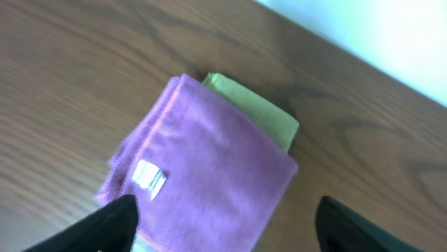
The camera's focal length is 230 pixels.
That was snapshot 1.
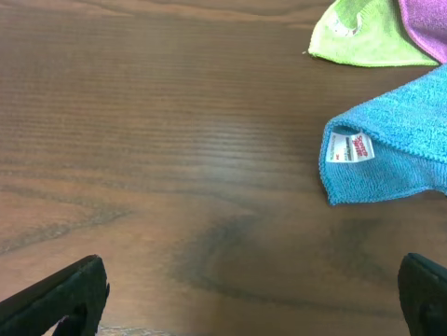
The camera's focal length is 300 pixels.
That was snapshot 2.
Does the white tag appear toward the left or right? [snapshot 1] Left.
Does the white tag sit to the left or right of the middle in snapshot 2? Right.
